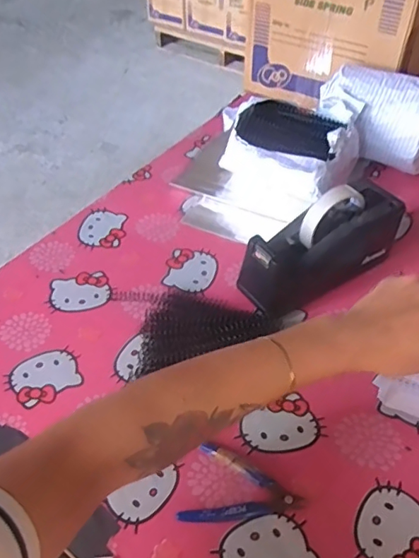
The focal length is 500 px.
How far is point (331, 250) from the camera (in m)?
0.582
